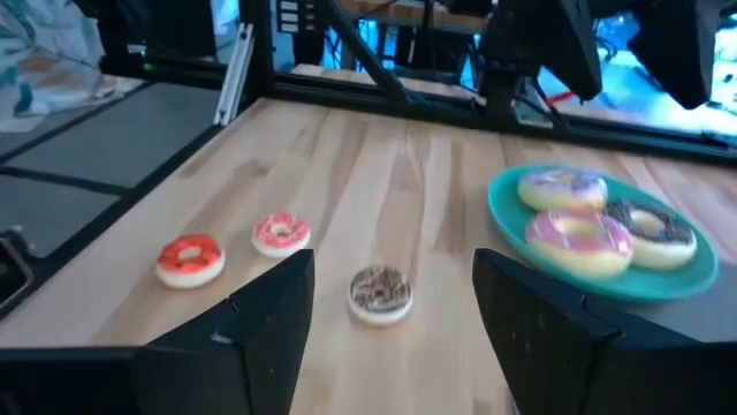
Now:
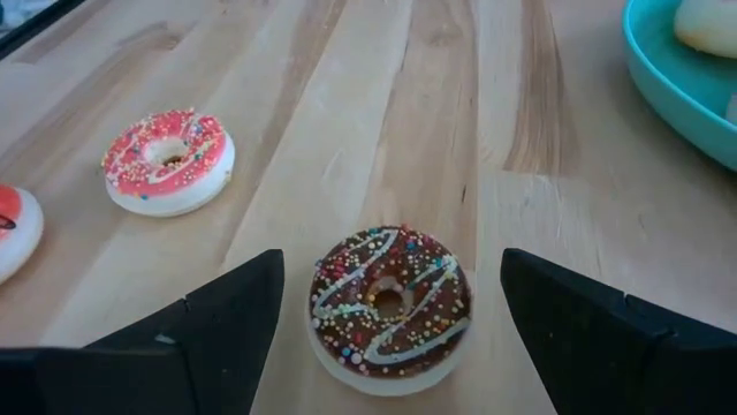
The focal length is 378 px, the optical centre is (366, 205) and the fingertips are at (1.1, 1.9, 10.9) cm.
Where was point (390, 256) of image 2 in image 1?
[381, 275]
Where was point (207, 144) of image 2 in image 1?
[301, 229]
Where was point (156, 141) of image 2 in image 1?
[276, 224]
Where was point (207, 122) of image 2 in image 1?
[299, 219]
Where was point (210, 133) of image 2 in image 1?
[301, 224]
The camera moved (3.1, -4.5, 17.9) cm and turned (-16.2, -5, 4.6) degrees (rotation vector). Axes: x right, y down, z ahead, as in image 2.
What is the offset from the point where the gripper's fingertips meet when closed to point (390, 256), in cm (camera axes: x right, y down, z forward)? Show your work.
In image 1: (381, 275)
Lens distortion: small
Corrected for the turn = (381, 275) rotated by (16.2, 5, -4.6) degrees = (415, 165)
Shift in y = 165 − 256 = -91 px
Pixels from centre = 165 − 205 = -40 px
Depth = (focal length × move down − pixels from centre × move ahead) ÷ shift = (378 × (-4.5) − (-40) × 17.9) ÷ (-91) = (-1701 − (-716)) ÷ (-91) = -985 ÷ (-91) = 10.8 cm
Right of the camera = (x − centre x) × depth ÷ focal length = (390 − 366) × 10.8 ÷ 378 = 0.7 cm
Down from the camera = (y − centre y) × depth ÷ focal length = (256 − 205) × 10.8 ÷ 378 = 1.5 cm
From the fingertips = (right, down, depth) − fingertips = (0.7, 1.5, 10.8) − (1.1, 1.9, 10.9) = (-0.4, -0.4, -0.1) cm
Between the fingers? yes
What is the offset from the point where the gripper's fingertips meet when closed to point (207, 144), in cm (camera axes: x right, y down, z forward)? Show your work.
In image 1: (301, 229)
Lens distortion: small
Corrected for the turn = (301, 229) rotated by (16.2, 5, -4.6) degrees = (332, 125)
Shift in x = 332 − 207 = 125 px
Pixels from centre = 332 − 366 = -34 px
Depth = (focal length × move right − pixels from centre × move ahead) ÷ shift = (378 × 3.1 − (-34) × 17.9) ÷ 125 = (1171.8 − (-608.6)) ÷ 125 = 1780.4 ÷ 125 = 14.2 cm
Right of the camera = (x − centre x) × depth ÷ focal length = (207 − 366) × 14.2 ÷ 378 = -6.0 cm
Down from the camera = (y − centre y) × depth ÷ focal length = (144 − 205) × 14.2 ÷ 378 = -2.3 cm
From the fingertips = (right, down, depth) − fingertips = (-6.0, -2.3, 14.2) − (1.1, 1.9, 10.9) = (-7.1, -4.2, 3.3) cm
Between the fingers? no
